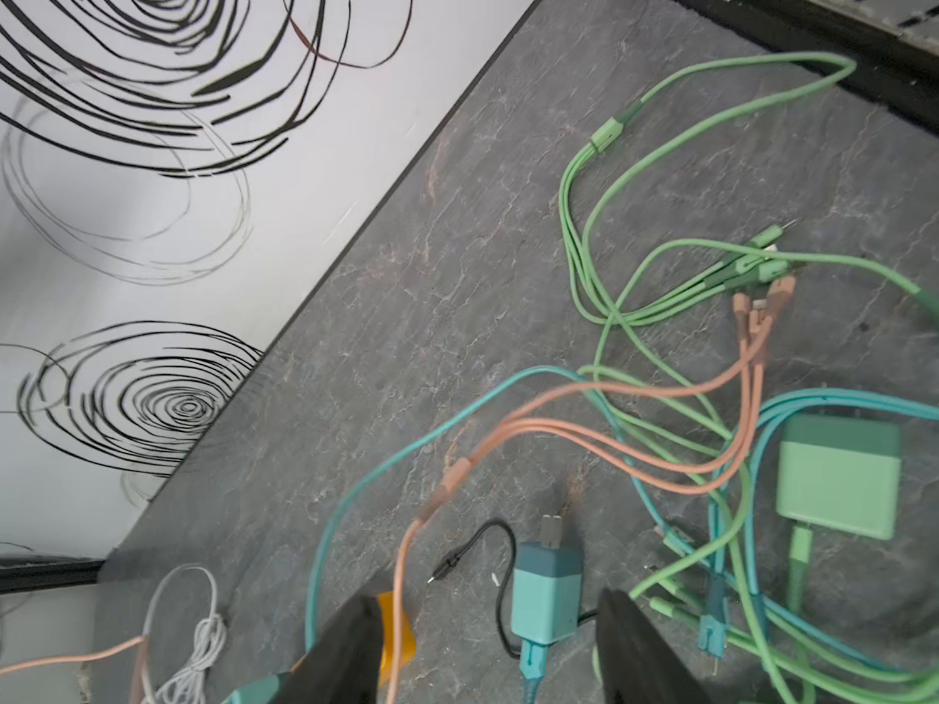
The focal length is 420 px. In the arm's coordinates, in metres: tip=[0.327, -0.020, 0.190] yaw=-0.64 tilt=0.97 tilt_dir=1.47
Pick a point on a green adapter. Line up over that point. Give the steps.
Green adapter: at (837, 477)
Spot straight below the gripper: (676, 558)
Error right in the picture: about 0.075 m
Error up in the picture: about 0.035 m
Picture right, in the arm's axes = (cos(yaw), sin(yaw)) = (cos(-0.64), sin(-0.64)) = (0.802, -0.597)
Picture up, in the arm's axes = (-sin(yaw), cos(yaw)) = (0.597, 0.802)
Move = error right * picture right + error up * picture up = 0.075 * (0.802, -0.597) + 0.035 * (0.597, 0.802) = (0.081, -0.017) m
Target = tip + move = (0.327, -0.020) + (0.081, -0.017) = (0.408, -0.037) m
Distance to move = sqrt(0.081^2 + (-0.017)^2) = 0.083 m
Lined up before the move (within 0.02 m)? 0.083 >= 0.02, so no
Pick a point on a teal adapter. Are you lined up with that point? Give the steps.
Teal adapter: at (546, 599)
Spot straight below the gripper: (676, 558)
Error right in the picture: about -0.061 m
Error up in the picture: about -0.019 m
Picture right, in the arm's axes = (cos(yaw), sin(yaw)) = (cos(-0.64), sin(-0.64)) = (0.802, -0.597)
Picture up, in the arm's axes = (-sin(yaw), cos(yaw)) = (0.597, 0.802)
Move = error right * picture right + error up * picture up = -0.061 * (0.802, -0.597) + (-0.019) * (0.597, 0.802) = (-0.060, 0.021) m
Target = tip + move = (0.327, -0.020) + (-0.060, 0.021) = (0.267, 0.001) m
Distance to move = sqrt((-0.060)^2 + 0.021^2) = 0.064 m
Lined up (within 0.02 m)? 0.064 >= 0.02, so no
